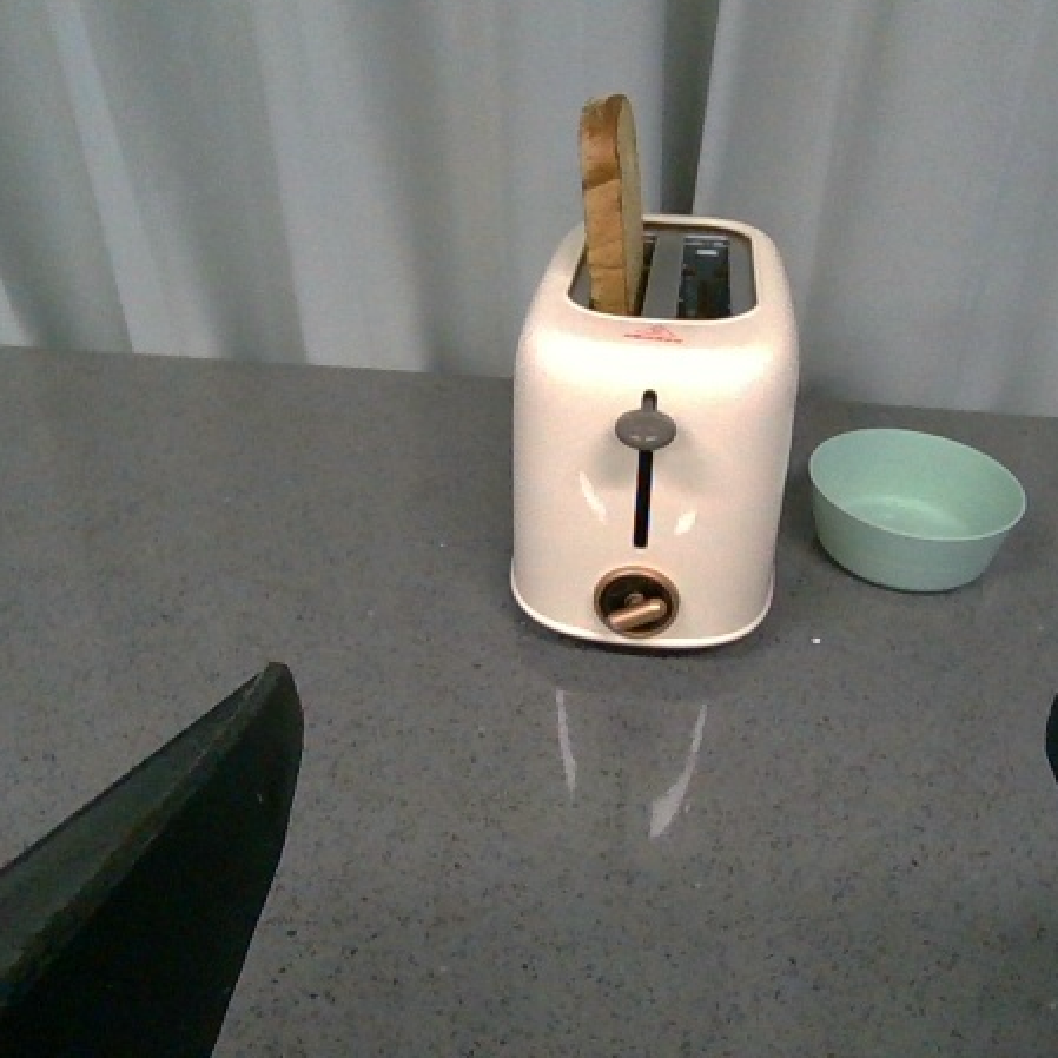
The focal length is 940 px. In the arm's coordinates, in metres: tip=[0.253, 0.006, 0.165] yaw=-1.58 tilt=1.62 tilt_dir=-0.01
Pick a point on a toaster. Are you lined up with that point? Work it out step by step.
Toaster: at (656, 463)
Going straight down, the gripper lands: below the picture
Gap right in the picture ≈ 0.025 m
Gap up in the picture ≈ 0.277 m
Picture right, in the arm's axes = (cos(yaw), sin(yaw)) = (cos(-1.58), sin(-1.58)) = (-0.009, -1.000)
Picture up, in the arm's axes = (-sin(yaw), cos(yaw)) = (1.000, -0.009)
Move = gap right × picture right + gap up × picture up = 0.025 × (-0.009, -1.000) + 0.277 × (1.000, -0.009) = (0.277, -0.027) m
Target = tip + move = (0.253, 0.006) + (0.277, -0.027) = (0.530, -0.021) m
Length of the move = √(0.277² + (-0.027)²) = 0.278 m
Lined up (within 0.02 m)? 0.278 ≥ 0.02, so no
